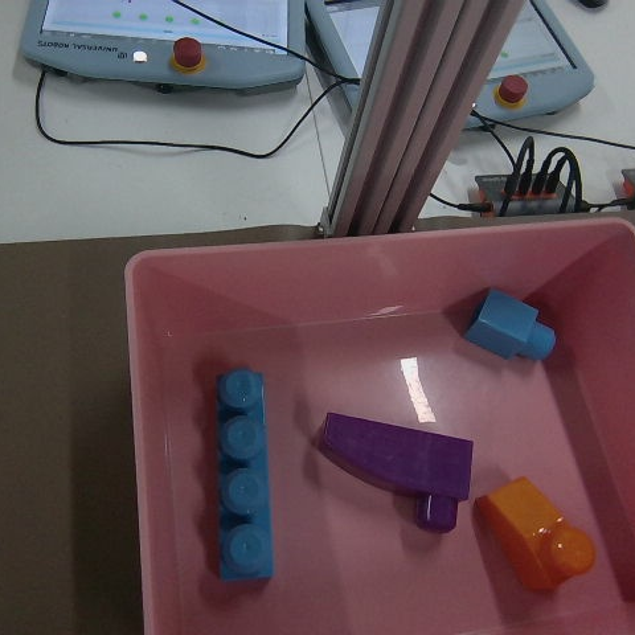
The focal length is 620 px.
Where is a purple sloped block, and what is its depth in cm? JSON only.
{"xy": [397, 457], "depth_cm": 38.4}
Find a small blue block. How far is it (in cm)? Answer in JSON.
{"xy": [508, 327], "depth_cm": 43.5}
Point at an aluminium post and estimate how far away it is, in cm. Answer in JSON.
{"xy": [404, 119], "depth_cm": 35.5}
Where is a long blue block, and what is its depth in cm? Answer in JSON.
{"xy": [246, 471], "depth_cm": 36.3}
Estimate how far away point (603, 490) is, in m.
0.427
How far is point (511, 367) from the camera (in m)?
0.459
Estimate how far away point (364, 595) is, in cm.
37.8
